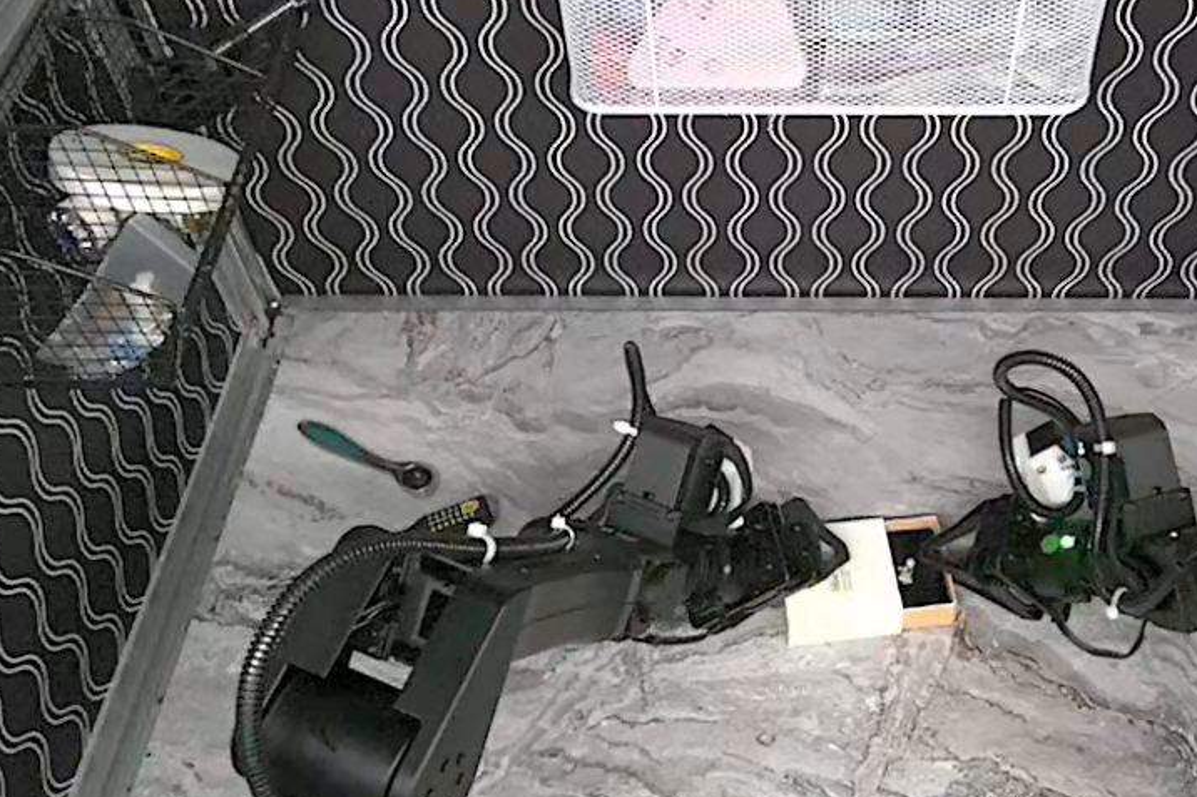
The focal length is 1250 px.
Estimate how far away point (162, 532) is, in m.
1.11
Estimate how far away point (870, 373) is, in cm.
117.8
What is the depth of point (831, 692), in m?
0.97
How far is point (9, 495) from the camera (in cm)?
88.0
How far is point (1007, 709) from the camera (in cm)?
96.8
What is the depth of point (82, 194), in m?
0.83
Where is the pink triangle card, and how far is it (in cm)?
(726, 25), 87.8 cm
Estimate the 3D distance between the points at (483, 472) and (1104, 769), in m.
0.57
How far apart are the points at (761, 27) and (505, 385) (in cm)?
44.8
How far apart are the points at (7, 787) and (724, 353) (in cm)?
66.8
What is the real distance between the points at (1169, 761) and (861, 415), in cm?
40.4
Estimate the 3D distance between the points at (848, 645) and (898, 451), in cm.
20.6
